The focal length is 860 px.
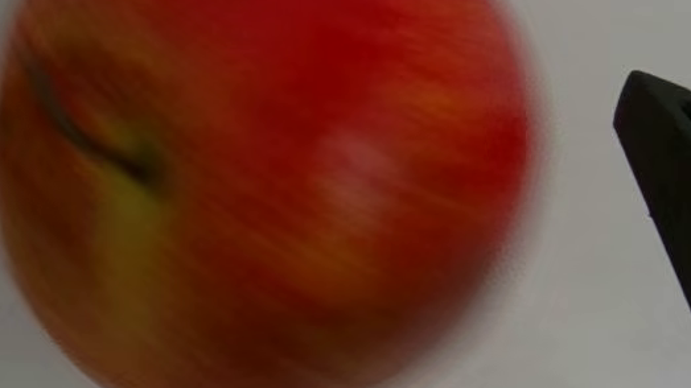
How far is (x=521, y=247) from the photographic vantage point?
18.8cm

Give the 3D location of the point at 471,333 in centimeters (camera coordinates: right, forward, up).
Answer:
(2.5, 18.5, -2.9)

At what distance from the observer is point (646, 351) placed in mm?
188

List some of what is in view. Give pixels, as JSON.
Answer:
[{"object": "apple", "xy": [263, 143]}]

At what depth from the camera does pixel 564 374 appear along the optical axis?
0.186m

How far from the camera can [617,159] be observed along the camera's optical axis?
0.193 metres

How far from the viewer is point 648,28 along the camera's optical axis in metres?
0.197

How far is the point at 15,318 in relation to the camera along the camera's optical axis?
0.177m

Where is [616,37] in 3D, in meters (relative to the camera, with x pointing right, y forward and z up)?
(0.059, 0.196, 0.035)

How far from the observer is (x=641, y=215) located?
0.192 metres

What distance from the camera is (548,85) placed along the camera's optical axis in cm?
19.3
